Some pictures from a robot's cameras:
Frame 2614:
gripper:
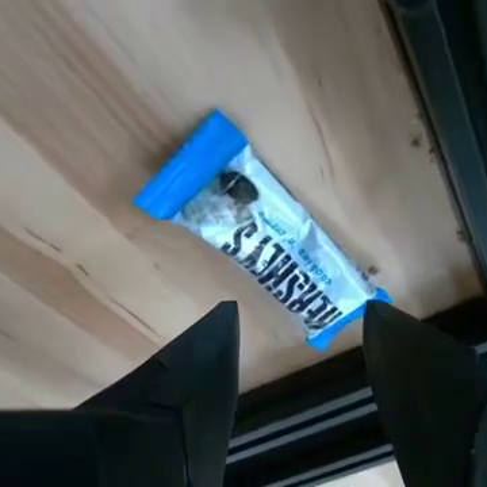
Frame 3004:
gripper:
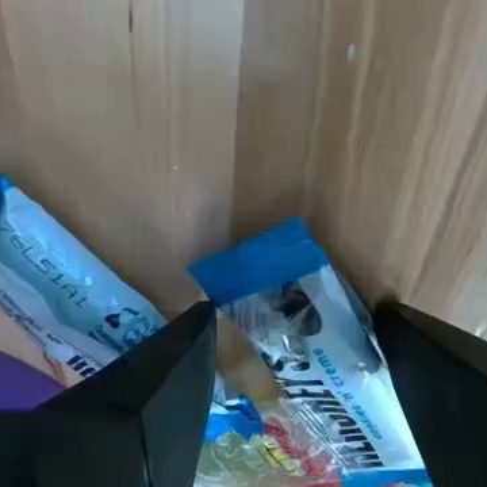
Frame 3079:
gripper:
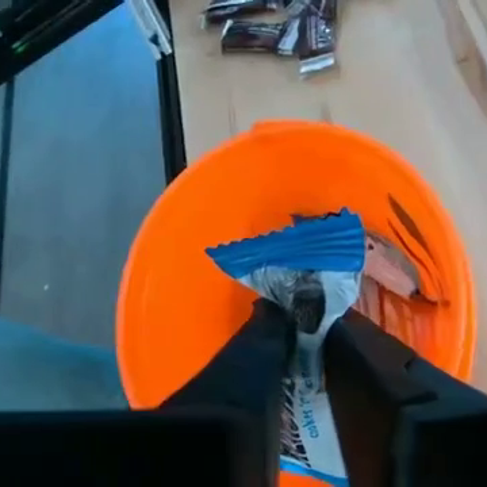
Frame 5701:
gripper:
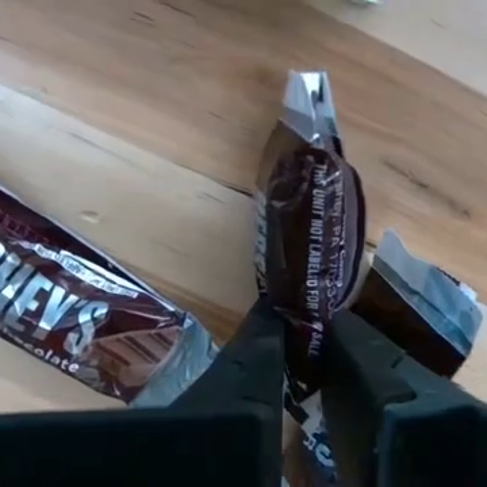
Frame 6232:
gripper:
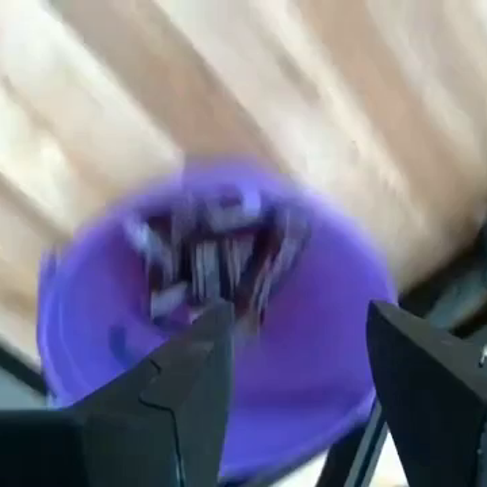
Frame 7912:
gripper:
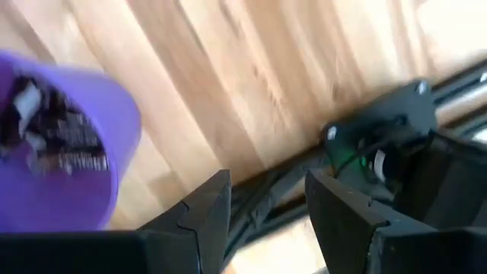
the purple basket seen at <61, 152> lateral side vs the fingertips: left
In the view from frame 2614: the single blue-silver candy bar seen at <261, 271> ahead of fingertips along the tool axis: 30 millimeters
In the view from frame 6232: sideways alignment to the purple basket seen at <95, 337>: left by 92 millimeters
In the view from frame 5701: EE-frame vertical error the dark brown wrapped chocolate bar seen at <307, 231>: up by 27 millimeters
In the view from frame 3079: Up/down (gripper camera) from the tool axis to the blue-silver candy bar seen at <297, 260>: up
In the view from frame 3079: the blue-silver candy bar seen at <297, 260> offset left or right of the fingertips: left by 3 millimeters
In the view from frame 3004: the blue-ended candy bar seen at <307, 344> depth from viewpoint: 91 millimeters
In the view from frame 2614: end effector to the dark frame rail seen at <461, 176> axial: 21 millimeters
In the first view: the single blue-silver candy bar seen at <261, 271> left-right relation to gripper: left
